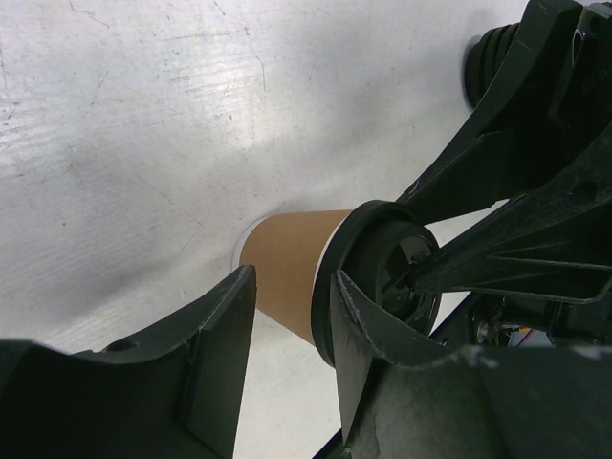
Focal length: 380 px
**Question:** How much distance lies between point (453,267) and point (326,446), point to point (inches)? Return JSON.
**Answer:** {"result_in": 9.2}

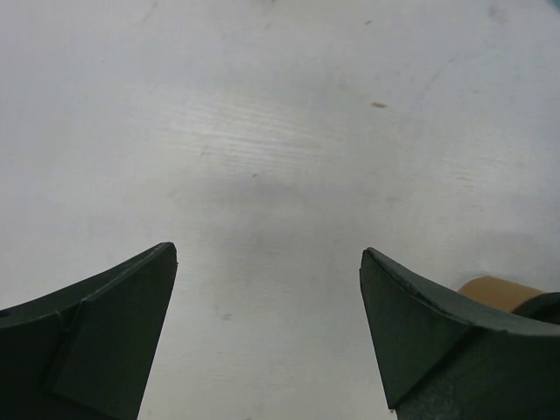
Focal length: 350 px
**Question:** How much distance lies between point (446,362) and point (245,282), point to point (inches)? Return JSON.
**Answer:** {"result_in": 9.8}

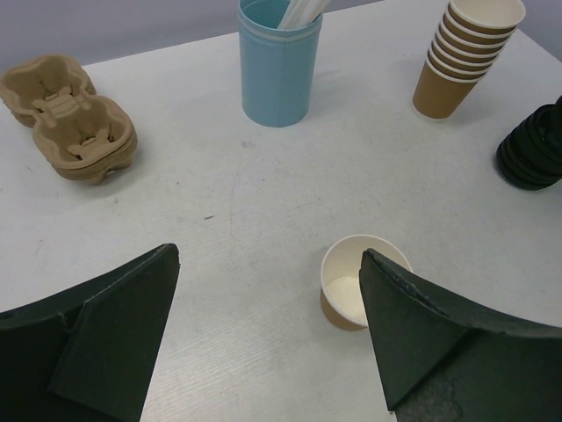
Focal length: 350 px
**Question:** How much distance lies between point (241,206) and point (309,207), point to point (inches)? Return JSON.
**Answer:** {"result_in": 3.5}

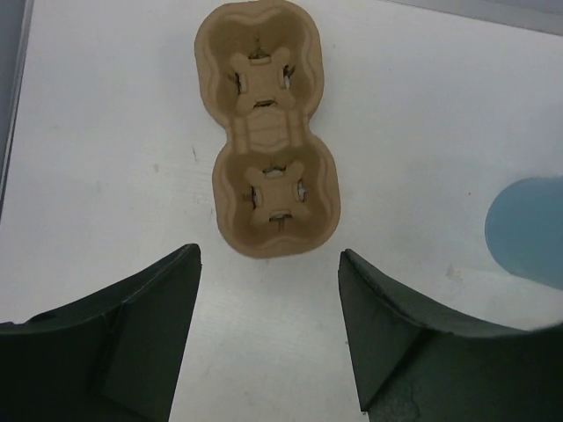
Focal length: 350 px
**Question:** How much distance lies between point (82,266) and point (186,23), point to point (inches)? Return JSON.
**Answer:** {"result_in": 11.0}

